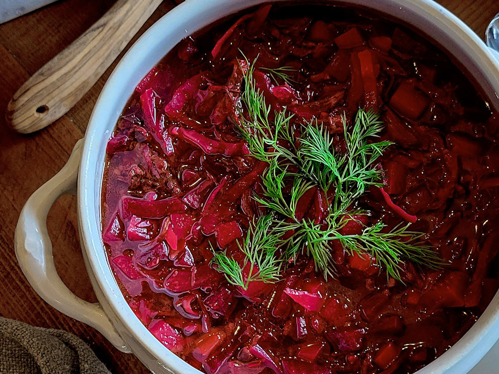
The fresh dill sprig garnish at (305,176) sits 52.7 cm from the camera.
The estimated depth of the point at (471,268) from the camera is 51.5 cm.
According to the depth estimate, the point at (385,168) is 52.3 cm from the camera.
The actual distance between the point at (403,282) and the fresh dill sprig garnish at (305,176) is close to 7.2 cm.
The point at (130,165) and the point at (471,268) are 17.7 cm apart.
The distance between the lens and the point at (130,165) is 52.6 cm.
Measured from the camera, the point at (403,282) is 51.1 cm away.
